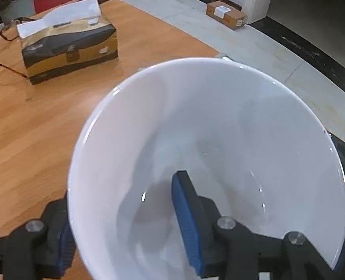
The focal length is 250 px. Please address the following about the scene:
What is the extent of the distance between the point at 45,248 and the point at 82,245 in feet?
0.052

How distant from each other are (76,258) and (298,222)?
21.1cm

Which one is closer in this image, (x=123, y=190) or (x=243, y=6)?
(x=123, y=190)

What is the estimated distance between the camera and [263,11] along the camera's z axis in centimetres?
149.8

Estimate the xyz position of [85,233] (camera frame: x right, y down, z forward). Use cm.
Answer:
(-2.5, 2.9, 6.7)

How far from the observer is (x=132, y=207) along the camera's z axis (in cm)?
11.7

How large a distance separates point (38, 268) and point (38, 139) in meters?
0.274

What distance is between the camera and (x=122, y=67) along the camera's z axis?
1.273ft

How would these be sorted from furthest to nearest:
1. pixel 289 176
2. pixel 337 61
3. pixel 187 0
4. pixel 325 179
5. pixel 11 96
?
pixel 187 0 → pixel 337 61 → pixel 11 96 → pixel 289 176 → pixel 325 179

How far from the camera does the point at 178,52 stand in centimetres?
43.0

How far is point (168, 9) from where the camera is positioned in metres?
1.495

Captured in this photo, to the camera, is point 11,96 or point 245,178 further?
point 11,96

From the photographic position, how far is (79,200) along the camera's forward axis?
0.072 metres

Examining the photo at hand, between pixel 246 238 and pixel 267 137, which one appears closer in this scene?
pixel 246 238

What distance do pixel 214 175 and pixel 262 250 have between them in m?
0.067

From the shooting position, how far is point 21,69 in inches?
14.38

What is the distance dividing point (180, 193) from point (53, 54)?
31.6 centimetres

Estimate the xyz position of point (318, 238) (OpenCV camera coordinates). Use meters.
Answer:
(0.071, 0.047, 0.093)

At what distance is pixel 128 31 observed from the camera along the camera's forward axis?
1.493 ft

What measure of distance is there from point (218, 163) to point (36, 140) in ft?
0.844

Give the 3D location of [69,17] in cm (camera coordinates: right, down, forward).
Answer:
(-16.7, -20.3, 33.9)

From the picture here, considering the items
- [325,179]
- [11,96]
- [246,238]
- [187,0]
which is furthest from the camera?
[187,0]

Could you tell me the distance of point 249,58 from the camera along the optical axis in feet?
4.127
